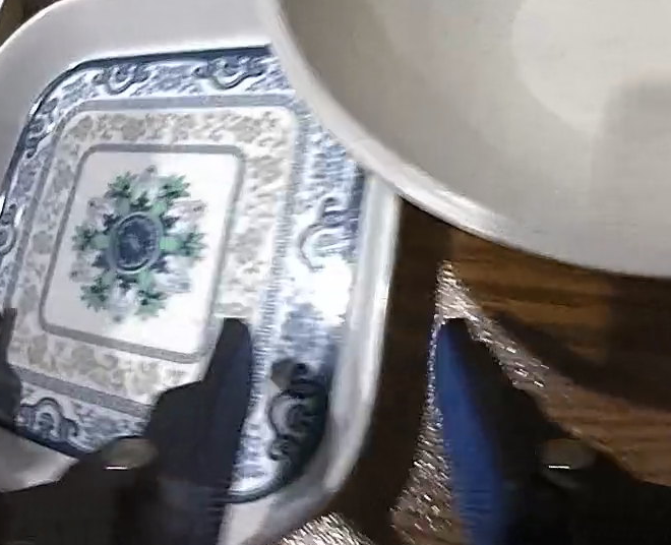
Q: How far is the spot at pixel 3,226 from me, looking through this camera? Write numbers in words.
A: Nineteen centimetres.
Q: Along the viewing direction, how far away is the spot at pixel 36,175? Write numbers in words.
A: Nineteen centimetres.
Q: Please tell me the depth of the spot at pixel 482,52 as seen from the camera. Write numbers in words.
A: Fifteen centimetres.
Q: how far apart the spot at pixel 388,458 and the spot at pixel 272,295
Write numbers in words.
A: Five centimetres.
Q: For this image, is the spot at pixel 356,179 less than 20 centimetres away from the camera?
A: Yes.
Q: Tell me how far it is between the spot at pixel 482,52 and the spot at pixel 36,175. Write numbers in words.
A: Fifteen centimetres.
